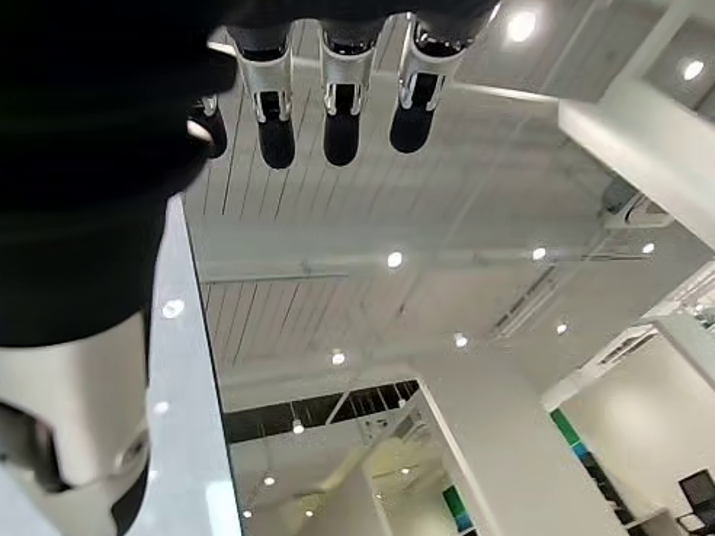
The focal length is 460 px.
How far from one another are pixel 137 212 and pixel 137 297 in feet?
0.07

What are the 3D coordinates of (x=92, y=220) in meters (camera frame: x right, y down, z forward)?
(-0.034, -0.006, 0.055)

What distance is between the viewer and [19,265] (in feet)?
0.18

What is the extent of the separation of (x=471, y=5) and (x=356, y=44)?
0.04 meters

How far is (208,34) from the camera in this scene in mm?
59

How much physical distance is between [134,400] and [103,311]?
3.8 cm

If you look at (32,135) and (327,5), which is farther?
(327,5)

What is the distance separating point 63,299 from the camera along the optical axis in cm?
6.2

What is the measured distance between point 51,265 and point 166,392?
68.0 cm

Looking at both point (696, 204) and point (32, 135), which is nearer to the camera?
point (32, 135)

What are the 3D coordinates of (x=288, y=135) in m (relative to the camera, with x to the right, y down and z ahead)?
(-0.030, -0.058, 0.197)

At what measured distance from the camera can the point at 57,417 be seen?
8.5cm

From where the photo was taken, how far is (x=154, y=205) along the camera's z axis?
2.40 inches

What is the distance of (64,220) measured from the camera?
0.176 ft

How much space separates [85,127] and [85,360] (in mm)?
47

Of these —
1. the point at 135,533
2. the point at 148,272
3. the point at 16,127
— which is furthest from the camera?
the point at 135,533

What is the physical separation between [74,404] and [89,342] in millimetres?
20

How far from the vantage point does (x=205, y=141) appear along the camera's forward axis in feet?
0.22

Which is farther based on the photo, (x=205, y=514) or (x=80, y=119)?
(x=205, y=514)

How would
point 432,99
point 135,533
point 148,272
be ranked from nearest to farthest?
point 148,272 → point 432,99 → point 135,533

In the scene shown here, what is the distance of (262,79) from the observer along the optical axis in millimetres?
145

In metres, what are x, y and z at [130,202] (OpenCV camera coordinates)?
(-0.030, -0.009, 0.057)

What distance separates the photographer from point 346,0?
0.08m
